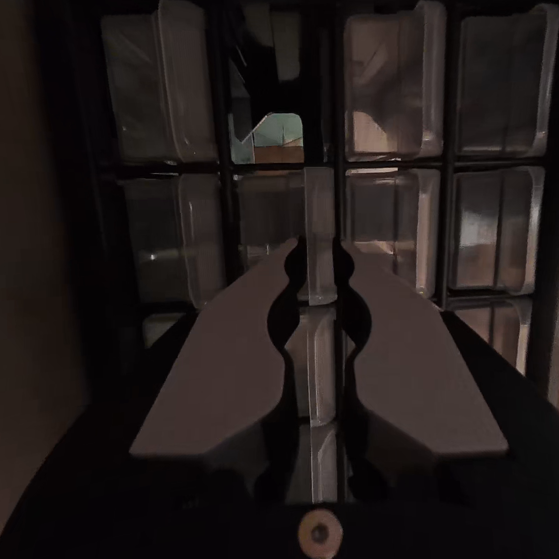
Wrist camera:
| distance from camera to point (x=509, y=347) (millimeters) | 163 |
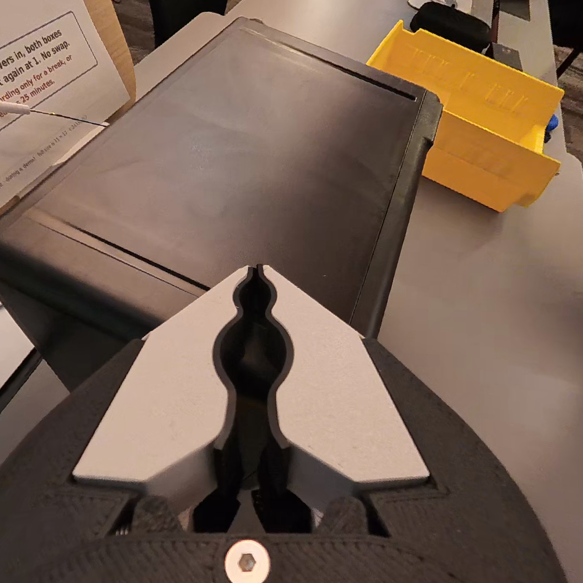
| distance from camera to point (x=430, y=427) (millimeters) | 75 |
